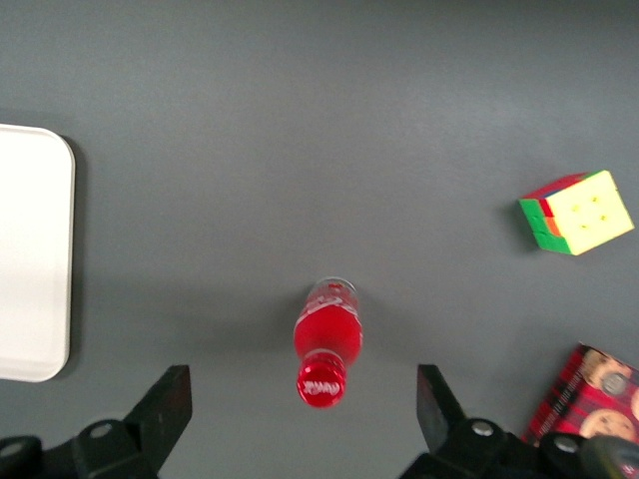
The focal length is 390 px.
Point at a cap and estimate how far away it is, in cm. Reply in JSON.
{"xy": [322, 369], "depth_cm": 22.2}
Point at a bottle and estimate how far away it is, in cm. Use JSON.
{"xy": [326, 334], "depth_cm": 26.3}
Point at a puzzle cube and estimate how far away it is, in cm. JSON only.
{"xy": [577, 212], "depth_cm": 33.1}
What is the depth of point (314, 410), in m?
0.413
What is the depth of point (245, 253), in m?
0.399
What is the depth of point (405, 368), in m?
0.405
